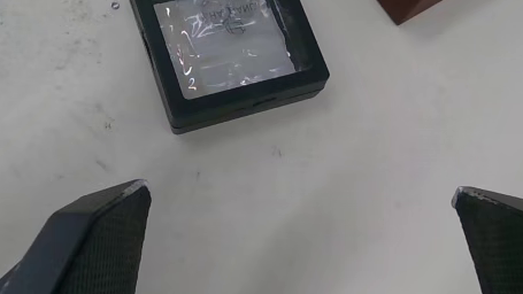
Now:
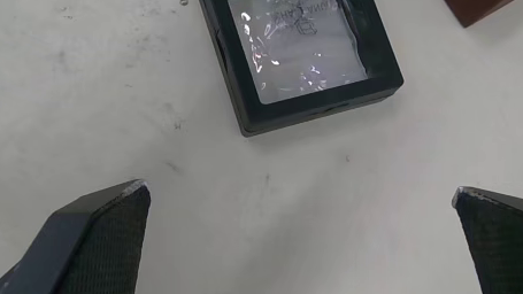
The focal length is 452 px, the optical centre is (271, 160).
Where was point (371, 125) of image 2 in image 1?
[304, 120]
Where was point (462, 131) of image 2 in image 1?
[396, 123]
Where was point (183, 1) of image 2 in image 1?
[114, 5]
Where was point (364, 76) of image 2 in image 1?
[292, 71]
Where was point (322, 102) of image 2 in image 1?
[248, 97]
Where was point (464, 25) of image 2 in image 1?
[397, 23]
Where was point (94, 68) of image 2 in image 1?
[24, 71]
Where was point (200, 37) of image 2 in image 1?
[131, 39]
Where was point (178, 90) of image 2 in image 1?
[108, 90]
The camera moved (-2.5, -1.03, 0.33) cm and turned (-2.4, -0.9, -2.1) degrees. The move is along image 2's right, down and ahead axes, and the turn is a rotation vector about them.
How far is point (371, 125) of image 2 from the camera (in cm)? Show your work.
Match in image 1: (304, 120)
Lens distortion: small
With the camera's turn undone = (304, 120) rotated by (2.4, 0.9, 2.1) degrees = (313, 102)
Parallax in x = 313 − 371 = -58 px
Pixels from centre = 313 − 271 = 42 px
Depth = (focal length × move right − pixels from centre × move ahead) / parallax = (452 × (-2.5) − 42 × 0.33) / (-58) = (-1130 − 13.86) / (-58) = -1143.86 / (-58) = 19.7 cm
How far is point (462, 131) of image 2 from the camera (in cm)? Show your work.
Match in image 1: (396, 123)
Lens distortion: small
With the camera's turn undone = (396, 123) rotated by (2.4, 0.9, 2.1) degrees = (406, 108)
Parallax in x = 406 − 462 = -56 px
Pixels from centre = 406 − 271 = 135 px
Depth = (focal length × move right − pixels from centre × move ahead) / parallax = (452 × (-2.5) − 135 × 0.33) / (-56) = (-1130 − 44.55) / (-56) = -1174.55 / (-56) = 21.0 cm
